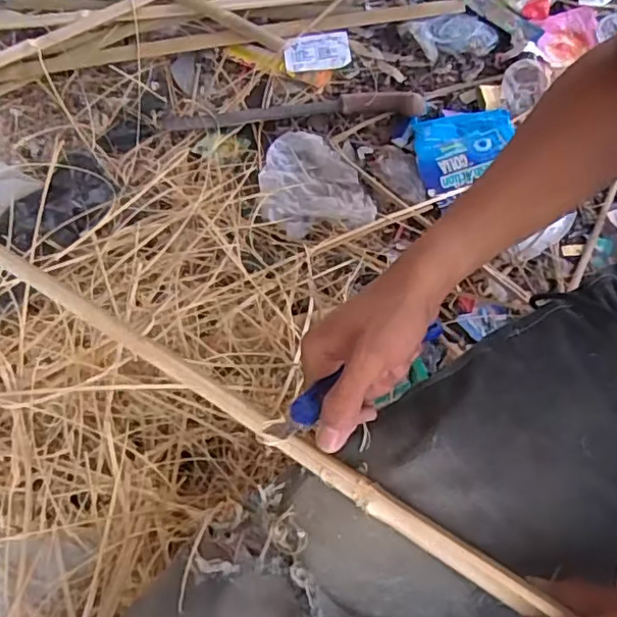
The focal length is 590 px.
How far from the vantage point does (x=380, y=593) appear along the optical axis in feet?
1.308

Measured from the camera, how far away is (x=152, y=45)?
95.1 cm

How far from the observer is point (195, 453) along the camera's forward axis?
62.9 centimetres

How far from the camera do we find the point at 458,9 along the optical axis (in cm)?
93.8

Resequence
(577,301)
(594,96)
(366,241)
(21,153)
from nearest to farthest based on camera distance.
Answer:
(594,96) → (577,301) → (366,241) → (21,153)

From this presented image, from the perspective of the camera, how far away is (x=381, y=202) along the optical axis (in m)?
0.815

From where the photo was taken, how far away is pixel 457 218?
0.410 metres

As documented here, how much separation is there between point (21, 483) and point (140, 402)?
0.129m

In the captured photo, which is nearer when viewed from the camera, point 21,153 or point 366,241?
point 366,241

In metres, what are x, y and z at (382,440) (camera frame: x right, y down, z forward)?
(0.054, 0.091, 0.434)

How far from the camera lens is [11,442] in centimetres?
59.8

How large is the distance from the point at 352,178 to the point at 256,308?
25.5 cm

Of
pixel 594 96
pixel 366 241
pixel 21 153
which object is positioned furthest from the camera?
pixel 21 153

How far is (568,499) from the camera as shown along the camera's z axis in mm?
396

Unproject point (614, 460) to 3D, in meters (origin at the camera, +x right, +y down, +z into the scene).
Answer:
(0.202, 0.097, 0.400)

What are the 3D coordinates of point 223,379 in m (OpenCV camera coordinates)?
(-0.089, 0.072, 0.647)

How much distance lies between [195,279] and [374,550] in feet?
1.323

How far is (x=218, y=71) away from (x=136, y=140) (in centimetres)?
18.0

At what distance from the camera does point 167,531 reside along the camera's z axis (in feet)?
1.905

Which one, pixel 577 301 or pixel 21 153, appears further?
pixel 21 153

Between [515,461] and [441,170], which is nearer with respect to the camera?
[515,461]

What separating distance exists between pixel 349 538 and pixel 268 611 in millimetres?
65

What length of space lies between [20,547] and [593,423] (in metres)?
0.505
